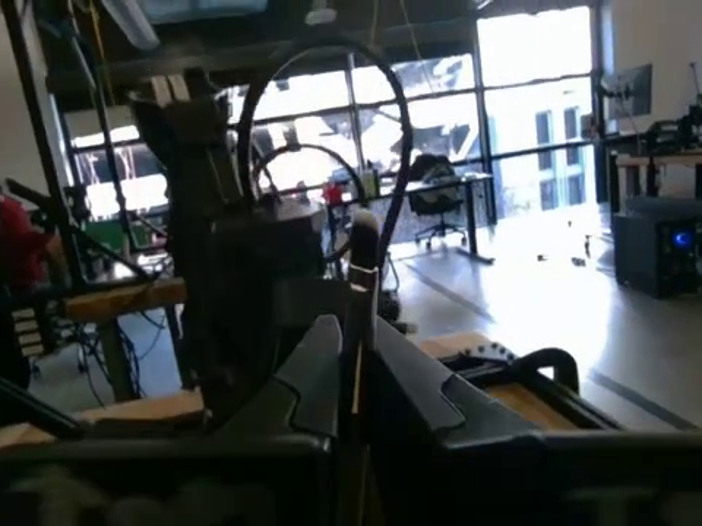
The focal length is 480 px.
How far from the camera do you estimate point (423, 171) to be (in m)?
4.472

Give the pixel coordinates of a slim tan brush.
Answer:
(357, 374)

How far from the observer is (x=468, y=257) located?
4.435 meters

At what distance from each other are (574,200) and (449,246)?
1.262 meters

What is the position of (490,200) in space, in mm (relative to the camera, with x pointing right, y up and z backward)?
(1354, 607, -4766)

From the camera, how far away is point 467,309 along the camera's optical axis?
3.226 m

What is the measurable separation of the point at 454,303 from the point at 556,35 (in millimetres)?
2876

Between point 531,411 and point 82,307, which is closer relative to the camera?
point 531,411

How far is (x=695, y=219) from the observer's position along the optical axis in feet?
9.713

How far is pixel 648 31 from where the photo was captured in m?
3.768

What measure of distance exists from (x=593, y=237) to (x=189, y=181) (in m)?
4.327

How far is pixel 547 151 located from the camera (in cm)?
468.4

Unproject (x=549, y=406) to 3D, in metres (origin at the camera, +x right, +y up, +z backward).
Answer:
(0.223, -0.163, -0.558)

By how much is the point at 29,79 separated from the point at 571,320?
2.854 metres

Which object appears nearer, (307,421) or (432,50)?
(307,421)

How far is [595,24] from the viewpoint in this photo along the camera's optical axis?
14.226 feet

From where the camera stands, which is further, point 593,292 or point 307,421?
point 593,292

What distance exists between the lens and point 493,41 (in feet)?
14.790
